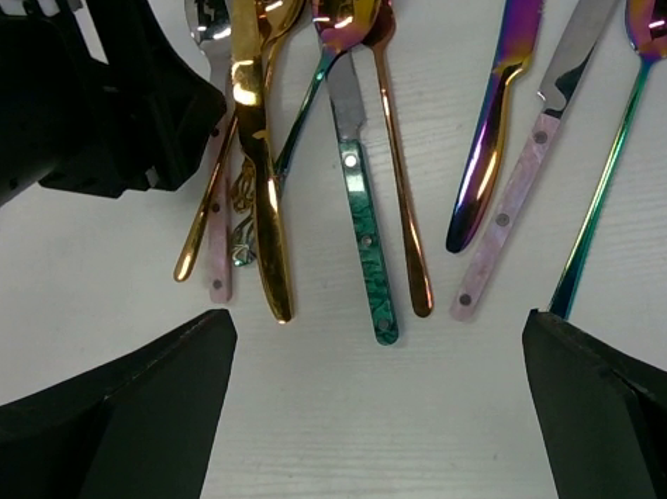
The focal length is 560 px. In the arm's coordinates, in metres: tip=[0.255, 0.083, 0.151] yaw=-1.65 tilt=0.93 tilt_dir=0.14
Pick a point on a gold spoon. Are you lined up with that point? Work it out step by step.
Gold spoon: pixel (382, 35)
Where the gripper would land if it went straight down: (462, 295)
Offset right in the image ≈ -0.043 m
Offset up in the image ≈ 0.145 m
Image right, in the arm's axes = (cos(yaw), sin(yaw)) = (cos(-1.65), sin(-1.65)) = (-0.079, -0.997)
Image up, in the arm's axes = (-sin(yaw), cos(yaw)) = (0.997, -0.079)
Move = offset right × image right + offset up × image up = -0.043 × (-0.079, -0.997) + 0.145 × (0.997, -0.079) = (0.148, 0.031) m
New position = tip + move = (0.255, 0.083) + (0.148, 0.031) = (0.403, 0.114) m
Length of the move = √(0.148² + 0.031²) = 0.151 m
Lined up (within 0.02 m)? 0.151 ≥ 0.02, so no
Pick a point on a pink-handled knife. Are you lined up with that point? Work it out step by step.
Pink-handled knife: pixel (594, 9)
Where the gripper would land if it went straight down: (462, 295)
Offset right in the image ≈ 0.070 m
Offset up in the image ≈ 0.145 m
Image right, in the arm's axes = (cos(yaw), sin(yaw)) = (cos(-1.65), sin(-1.65)) = (-0.079, -0.997)
Image up, in the arm's axes = (-sin(yaw), cos(yaw)) = (0.997, -0.079)
Move = offset right × image right + offset up × image up = 0.070 × (-0.079, -0.997) + 0.145 × (0.997, -0.079) = (0.139, -0.081) m
New position = tip + move = (0.255, 0.083) + (0.139, -0.081) = (0.394, 0.002) m
Length of the move = √(0.139² + (-0.081)²) = 0.161 m
Lined up (within 0.02 m)? 0.161 ≥ 0.02, so no
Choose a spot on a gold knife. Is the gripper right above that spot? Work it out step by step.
Gold knife: pixel (246, 75)
Where the gripper would land if it went straight down: (462, 295)
Offset right in the image ≈ -0.121 m
Offset up in the image ≈ 0.128 m
Image right, in the arm's axes = (cos(yaw), sin(yaw)) = (cos(-1.65), sin(-1.65)) = (-0.079, -0.997)
Image up, in the arm's axes = (-sin(yaw), cos(yaw)) = (0.997, -0.079)
Move = offset right × image right + offset up × image up = -0.121 × (-0.079, -0.997) + 0.128 × (0.997, -0.079) = (0.137, 0.111) m
New position = tip + move = (0.255, 0.083) + (0.137, 0.111) = (0.392, 0.194) m
Length of the move = √(0.137² + 0.111²) = 0.176 m
Lined up (within 0.02 m)? 0.176 ≥ 0.02, so no
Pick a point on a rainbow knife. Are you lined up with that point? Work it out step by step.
Rainbow knife: pixel (518, 33)
Where the gripper would land if it went straight down: (462, 295)
Offset right in the image ≈ 0.032 m
Offset up in the image ≈ 0.136 m
Image right, in the arm's axes = (cos(yaw), sin(yaw)) = (cos(-1.65), sin(-1.65)) = (-0.079, -0.997)
Image up, in the arm's axes = (-sin(yaw), cos(yaw)) = (0.997, -0.079)
Move = offset right × image right + offset up × image up = 0.032 × (-0.079, -0.997) + 0.136 × (0.997, -0.079) = (0.133, -0.043) m
New position = tip + move = (0.255, 0.083) + (0.133, -0.043) = (0.388, 0.040) m
Length of the move = √(0.133² + (-0.043)²) = 0.140 m
Lined up (within 0.02 m)? 0.140 ≥ 0.02, so no
